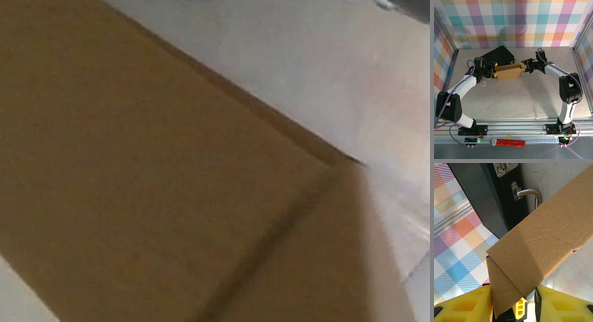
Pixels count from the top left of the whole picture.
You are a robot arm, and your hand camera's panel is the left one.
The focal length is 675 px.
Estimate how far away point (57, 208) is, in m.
0.099
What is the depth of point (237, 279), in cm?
8.9
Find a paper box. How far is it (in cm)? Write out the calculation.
Pixel: (83, 125)
Edge pixels: (31, 288), (185, 54)
Size in the image = √((185 - 31)² + (288 - 54)²) = 280 px
Actual size ≈ 4.1 cm
Distance from the camera = focal length × actual size / size in the image = 675 × 4.1 / 280 = 9.9 cm
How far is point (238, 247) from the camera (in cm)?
9.0
